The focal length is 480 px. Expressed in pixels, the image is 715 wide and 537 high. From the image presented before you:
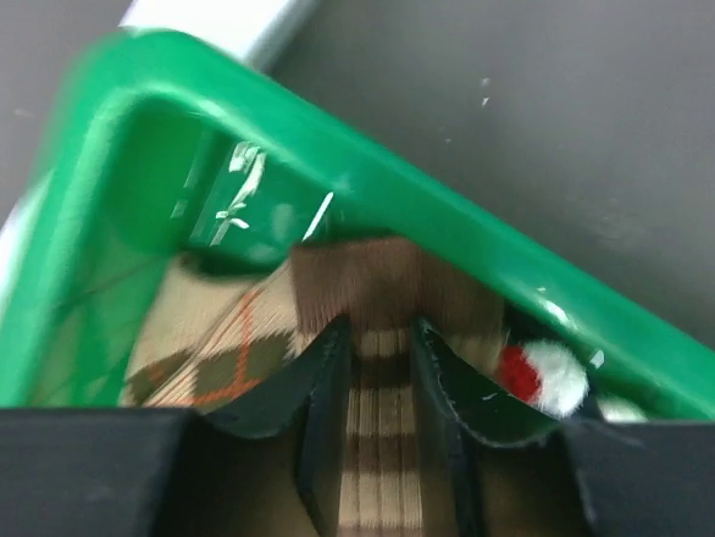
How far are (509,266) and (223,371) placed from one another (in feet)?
0.318

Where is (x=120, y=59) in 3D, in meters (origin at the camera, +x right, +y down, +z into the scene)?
(-0.040, -0.035, 0.081)

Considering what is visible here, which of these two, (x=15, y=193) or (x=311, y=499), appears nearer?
(x=311, y=499)

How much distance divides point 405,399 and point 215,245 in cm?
7.5

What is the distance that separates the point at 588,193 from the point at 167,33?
0.381ft

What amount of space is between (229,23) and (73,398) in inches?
4.51

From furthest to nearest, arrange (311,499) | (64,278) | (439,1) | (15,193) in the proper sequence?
(15,193), (439,1), (64,278), (311,499)

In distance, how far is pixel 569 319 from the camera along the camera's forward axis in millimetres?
87

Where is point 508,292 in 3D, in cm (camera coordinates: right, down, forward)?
(2.8, 0.4, 8.8)

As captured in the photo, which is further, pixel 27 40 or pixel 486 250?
pixel 27 40

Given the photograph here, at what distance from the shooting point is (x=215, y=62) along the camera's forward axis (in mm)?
79

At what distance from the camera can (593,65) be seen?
0.126 m

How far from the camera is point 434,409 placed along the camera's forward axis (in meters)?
0.083

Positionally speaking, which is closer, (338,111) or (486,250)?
(486,250)

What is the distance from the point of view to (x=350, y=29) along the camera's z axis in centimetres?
13.0

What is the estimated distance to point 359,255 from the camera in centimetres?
13.3

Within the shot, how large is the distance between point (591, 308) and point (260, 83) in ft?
0.235

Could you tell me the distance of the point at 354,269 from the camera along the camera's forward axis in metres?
0.134

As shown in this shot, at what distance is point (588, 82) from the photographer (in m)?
0.128

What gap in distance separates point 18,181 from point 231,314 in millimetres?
83

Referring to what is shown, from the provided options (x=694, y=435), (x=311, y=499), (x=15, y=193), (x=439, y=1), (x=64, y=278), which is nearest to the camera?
(x=694, y=435)

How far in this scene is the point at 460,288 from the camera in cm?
12.8

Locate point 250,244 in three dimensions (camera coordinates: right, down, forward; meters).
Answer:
(-0.033, -0.007, 0.150)
